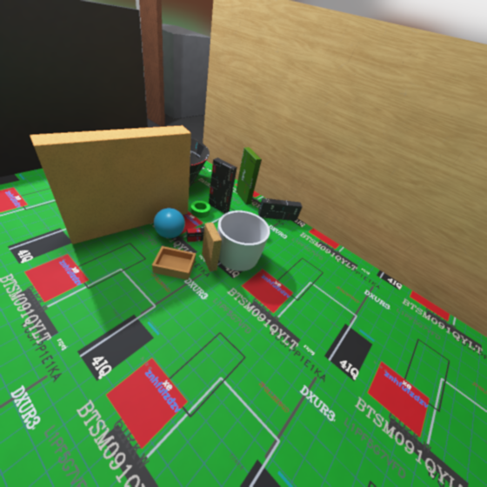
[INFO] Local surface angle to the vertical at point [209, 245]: 1°
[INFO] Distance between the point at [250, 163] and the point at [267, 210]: 12.5 cm
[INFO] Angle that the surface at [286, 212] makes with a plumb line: 0°
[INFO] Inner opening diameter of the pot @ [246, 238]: 9.8 cm
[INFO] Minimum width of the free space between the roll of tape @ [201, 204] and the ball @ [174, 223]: 5.8 cm
